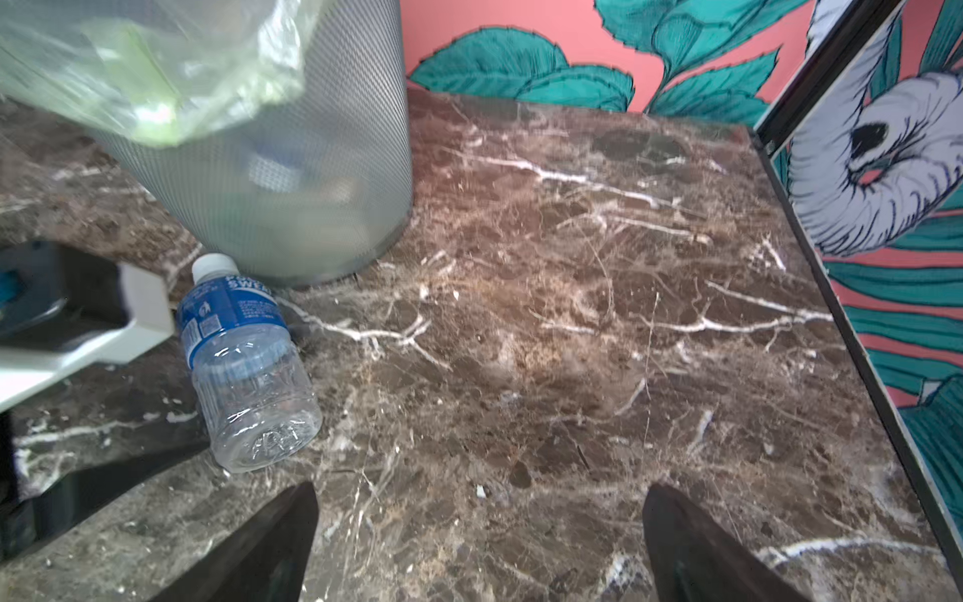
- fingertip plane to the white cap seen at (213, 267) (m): 0.183
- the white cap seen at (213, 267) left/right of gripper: left
